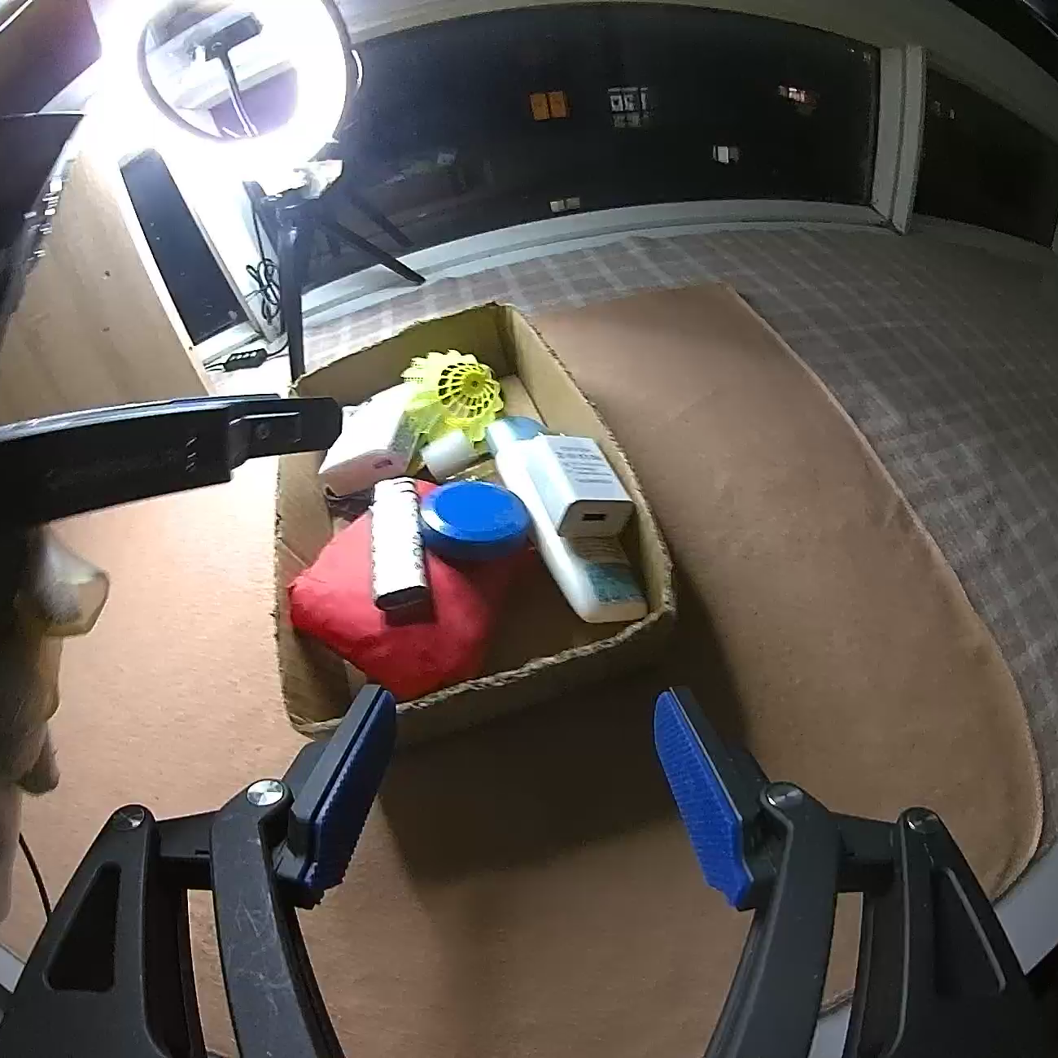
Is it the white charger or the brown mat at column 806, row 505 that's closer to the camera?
The white charger
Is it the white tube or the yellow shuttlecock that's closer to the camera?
The white tube
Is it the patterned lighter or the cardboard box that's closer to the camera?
The cardboard box
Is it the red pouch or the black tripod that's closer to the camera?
The red pouch
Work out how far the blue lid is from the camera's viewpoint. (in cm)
22.2 cm
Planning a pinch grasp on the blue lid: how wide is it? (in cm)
5.0 cm
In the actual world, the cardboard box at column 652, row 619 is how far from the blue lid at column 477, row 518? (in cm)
9.0 cm
